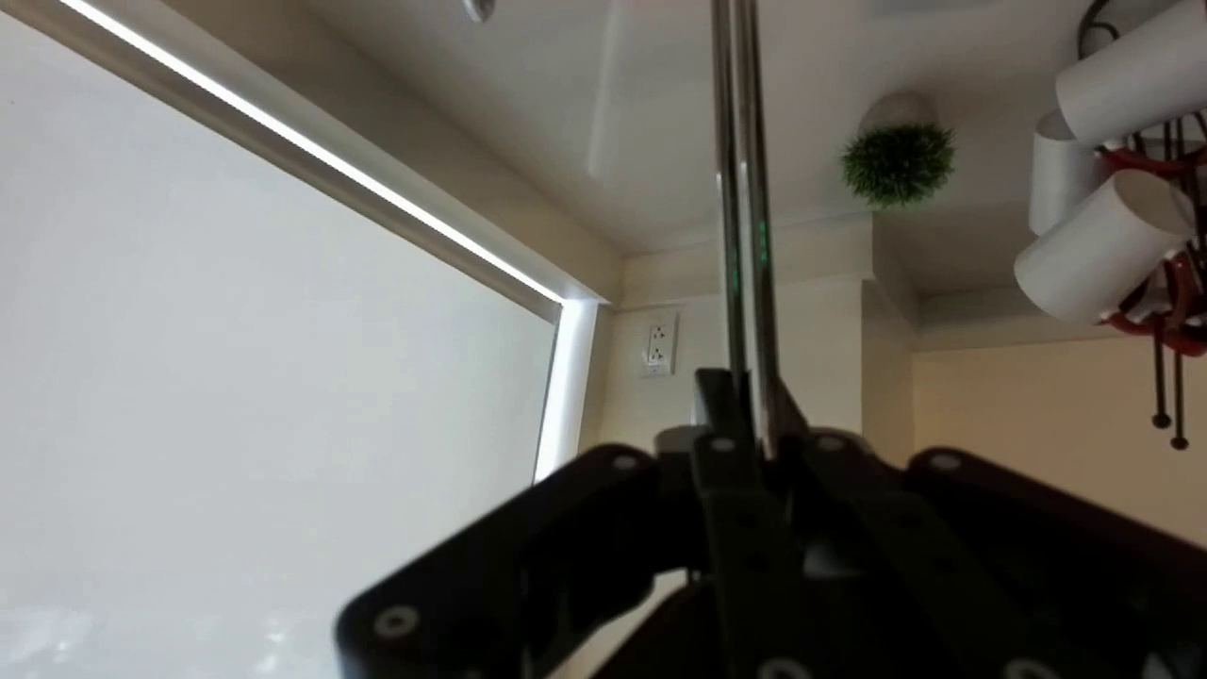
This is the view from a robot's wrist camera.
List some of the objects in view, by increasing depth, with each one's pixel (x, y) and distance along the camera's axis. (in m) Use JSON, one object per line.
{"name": "white mug", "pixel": [1154, 74], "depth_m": 0.529}
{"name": "white mug", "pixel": [1080, 270], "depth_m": 0.581}
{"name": "white mug", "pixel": [1066, 171], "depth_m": 0.649}
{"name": "green potted plant", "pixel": [901, 156], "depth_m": 0.757}
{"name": "white window blind", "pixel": [234, 401], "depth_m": 0.772}
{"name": "white electrical outlet", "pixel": [658, 353], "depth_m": 1.144}

